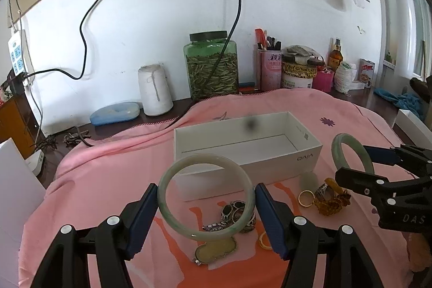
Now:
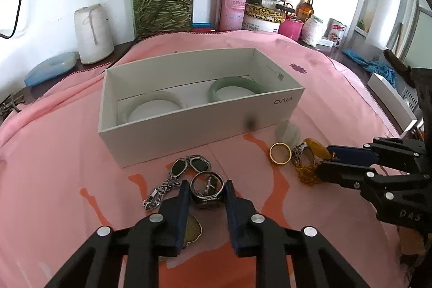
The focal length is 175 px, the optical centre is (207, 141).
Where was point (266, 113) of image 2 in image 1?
[292, 167]
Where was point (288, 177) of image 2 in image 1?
[305, 214]
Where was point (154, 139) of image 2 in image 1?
[211, 184]
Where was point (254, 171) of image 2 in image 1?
hidden
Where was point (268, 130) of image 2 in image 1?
[294, 180]
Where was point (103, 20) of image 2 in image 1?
[163, 79]
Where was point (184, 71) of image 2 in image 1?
[233, 133]
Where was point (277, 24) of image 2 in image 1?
[310, 79]
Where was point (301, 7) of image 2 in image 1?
[331, 55]
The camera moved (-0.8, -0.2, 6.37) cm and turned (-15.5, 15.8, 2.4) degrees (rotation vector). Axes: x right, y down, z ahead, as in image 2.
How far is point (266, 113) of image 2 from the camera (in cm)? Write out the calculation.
Match in image 1: (292, 167)
Lens distortion: too large to triangulate
Estimated depth ≈ 15.6 cm
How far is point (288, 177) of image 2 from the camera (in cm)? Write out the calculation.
Match in image 1: (305, 214)
Lens distortion: too large to triangulate
Estimated depth ≈ 14.1 cm
